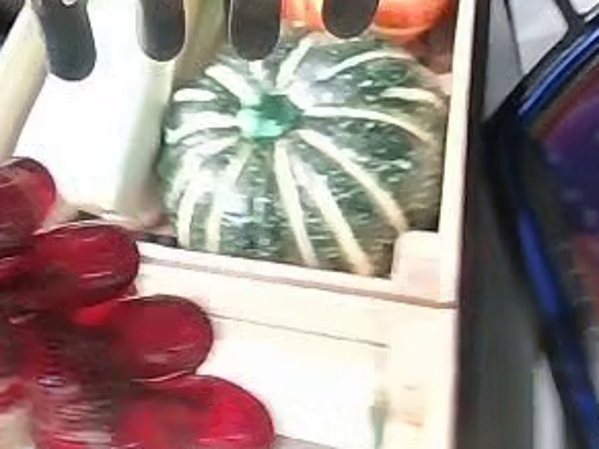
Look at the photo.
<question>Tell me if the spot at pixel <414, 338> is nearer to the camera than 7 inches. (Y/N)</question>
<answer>N</answer>
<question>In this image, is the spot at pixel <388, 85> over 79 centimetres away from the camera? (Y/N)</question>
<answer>N</answer>
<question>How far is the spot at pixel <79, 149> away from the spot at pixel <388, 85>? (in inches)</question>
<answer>9.1 inches</answer>
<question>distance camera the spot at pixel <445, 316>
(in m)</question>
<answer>0.369 metres</answer>
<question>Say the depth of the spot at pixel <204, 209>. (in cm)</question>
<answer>44.0 centimetres</answer>
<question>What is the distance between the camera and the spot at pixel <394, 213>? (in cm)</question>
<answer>41.6 centimetres</answer>
